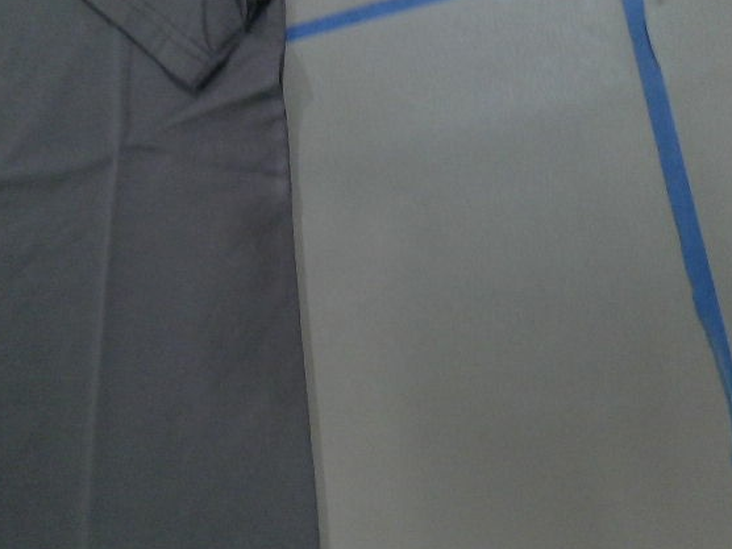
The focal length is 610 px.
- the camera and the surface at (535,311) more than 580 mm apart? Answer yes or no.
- No
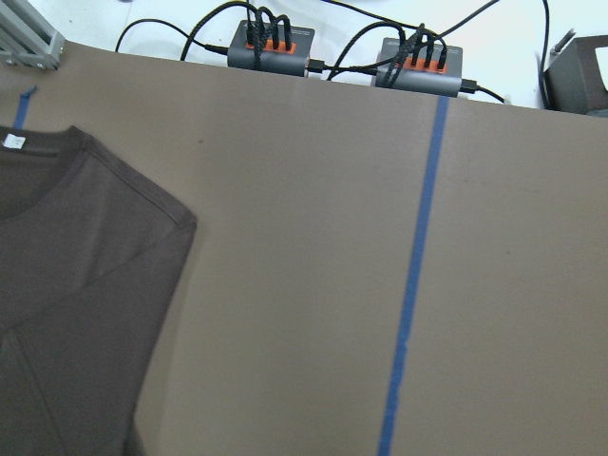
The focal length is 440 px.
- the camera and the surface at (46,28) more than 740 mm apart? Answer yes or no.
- No
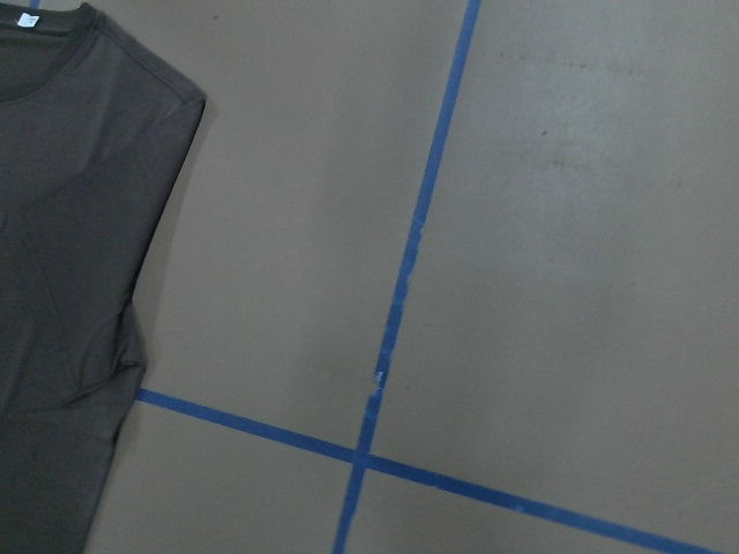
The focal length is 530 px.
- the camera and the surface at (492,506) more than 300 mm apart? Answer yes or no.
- Yes
